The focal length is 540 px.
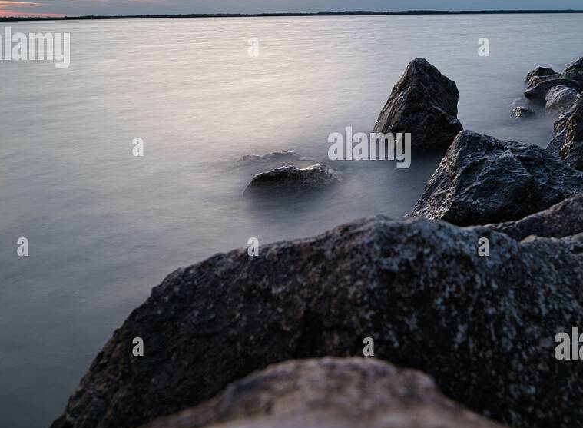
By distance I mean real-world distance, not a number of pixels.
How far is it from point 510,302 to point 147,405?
198cm

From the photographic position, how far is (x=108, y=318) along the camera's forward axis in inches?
250

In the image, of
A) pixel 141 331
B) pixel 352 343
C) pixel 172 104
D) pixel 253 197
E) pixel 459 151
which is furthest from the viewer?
pixel 172 104

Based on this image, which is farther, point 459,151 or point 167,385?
point 459,151

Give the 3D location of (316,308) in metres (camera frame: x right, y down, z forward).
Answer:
(0.14, 0.49, 2.83)

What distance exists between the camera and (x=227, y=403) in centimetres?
212

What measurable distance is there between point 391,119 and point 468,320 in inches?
364

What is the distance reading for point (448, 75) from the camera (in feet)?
78.6

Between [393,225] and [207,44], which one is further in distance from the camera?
[207,44]

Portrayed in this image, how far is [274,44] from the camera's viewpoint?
5334cm

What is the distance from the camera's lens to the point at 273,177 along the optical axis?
951 centimetres

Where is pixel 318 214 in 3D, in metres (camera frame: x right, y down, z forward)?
(0.44, 0.01, 8.61)

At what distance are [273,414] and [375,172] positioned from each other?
8.81 meters

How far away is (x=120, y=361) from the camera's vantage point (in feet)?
10.7

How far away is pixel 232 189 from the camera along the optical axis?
10.4 m

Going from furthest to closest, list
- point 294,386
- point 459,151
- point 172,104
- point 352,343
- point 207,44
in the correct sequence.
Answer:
point 207,44 → point 172,104 → point 459,151 → point 352,343 → point 294,386

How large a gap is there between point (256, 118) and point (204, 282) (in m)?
13.8

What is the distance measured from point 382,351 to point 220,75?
90.0 ft

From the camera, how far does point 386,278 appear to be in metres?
2.67

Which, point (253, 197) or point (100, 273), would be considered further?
point (253, 197)

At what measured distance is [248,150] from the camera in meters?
13.3

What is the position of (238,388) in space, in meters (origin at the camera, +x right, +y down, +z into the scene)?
(-0.20, 0.68, 2.20)

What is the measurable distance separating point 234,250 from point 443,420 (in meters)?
1.95
